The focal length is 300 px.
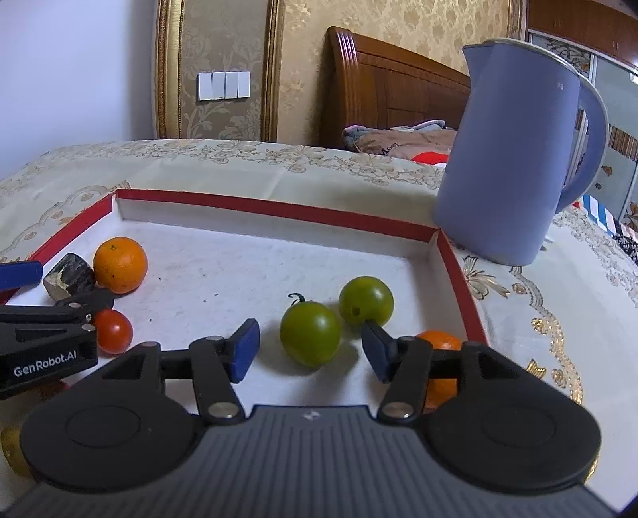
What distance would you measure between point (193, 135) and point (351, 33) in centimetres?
72.8

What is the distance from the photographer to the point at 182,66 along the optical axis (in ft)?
2.233

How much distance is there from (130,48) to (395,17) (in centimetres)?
114.7

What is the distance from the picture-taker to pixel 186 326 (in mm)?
174

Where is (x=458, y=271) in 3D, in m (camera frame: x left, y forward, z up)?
(-0.104, 0.192, -0.012)

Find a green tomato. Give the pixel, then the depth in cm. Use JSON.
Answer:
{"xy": [310, 332], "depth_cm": 14.5}

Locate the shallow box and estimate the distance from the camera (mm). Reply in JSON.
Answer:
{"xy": [458, 271], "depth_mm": 192}

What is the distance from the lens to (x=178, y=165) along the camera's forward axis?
0.398 m

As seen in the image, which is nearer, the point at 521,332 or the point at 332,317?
the point at 332,317

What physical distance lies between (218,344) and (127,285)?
0.128m

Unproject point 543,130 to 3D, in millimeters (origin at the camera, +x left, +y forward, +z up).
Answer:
(-221, 201, 118)

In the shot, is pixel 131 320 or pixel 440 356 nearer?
pixel 440 356

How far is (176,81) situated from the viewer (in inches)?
27.10

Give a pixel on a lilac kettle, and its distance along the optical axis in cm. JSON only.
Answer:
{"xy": [514, 159], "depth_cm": 22.8}

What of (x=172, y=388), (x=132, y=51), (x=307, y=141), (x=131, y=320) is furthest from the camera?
(x=307, y=141)

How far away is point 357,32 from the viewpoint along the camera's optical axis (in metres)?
0.986

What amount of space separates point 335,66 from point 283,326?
109.8 cm

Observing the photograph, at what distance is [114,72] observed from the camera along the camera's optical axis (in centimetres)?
62.1

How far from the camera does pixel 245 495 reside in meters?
0.035

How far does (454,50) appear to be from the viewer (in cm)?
136.5
